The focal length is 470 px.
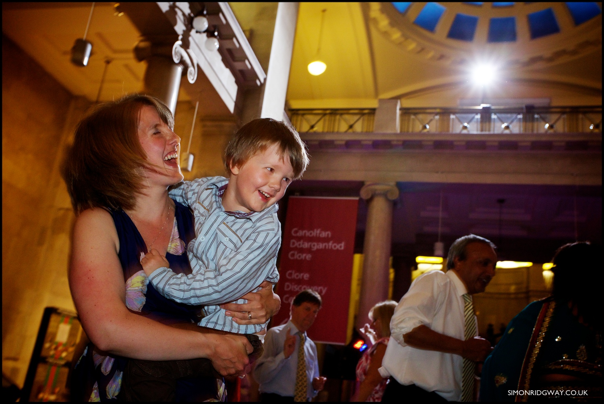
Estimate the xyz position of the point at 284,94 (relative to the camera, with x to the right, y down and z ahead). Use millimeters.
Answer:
(-353, -2216, 9609)

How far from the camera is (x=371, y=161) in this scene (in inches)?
458

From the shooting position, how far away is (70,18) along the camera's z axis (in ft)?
25.0

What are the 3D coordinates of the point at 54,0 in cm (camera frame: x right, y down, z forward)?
(-362, -295, 680)

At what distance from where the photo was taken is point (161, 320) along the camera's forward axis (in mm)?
1524

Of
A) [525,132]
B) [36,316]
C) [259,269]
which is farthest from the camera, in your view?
[525,132]

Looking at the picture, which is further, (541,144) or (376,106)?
(376,106)

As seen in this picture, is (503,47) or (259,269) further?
(503,47)

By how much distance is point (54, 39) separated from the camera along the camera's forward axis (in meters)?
9.21

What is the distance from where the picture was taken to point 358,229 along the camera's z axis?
16.5 metres

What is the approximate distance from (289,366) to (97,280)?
4225mm

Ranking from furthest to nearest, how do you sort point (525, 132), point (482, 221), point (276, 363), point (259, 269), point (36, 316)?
point (482, 221)
point (525, 132)
point (36, 316)
point (276, 363)
point (259, 269)

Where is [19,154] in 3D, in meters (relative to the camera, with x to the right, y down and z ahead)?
(-5.84, -0.98, 9.60)

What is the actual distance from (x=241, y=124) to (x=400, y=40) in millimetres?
13909

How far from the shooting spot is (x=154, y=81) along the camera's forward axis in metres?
6.19

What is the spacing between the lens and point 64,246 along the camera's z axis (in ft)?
33.9

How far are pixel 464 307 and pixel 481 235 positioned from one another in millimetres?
12076

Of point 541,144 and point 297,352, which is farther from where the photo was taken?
point 541,144

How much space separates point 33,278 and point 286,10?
25.7 ft

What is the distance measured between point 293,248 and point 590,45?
11.5 meters

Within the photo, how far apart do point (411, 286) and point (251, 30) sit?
23.3 feet

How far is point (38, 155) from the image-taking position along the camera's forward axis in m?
10.1

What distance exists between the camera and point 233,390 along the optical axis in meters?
2.26
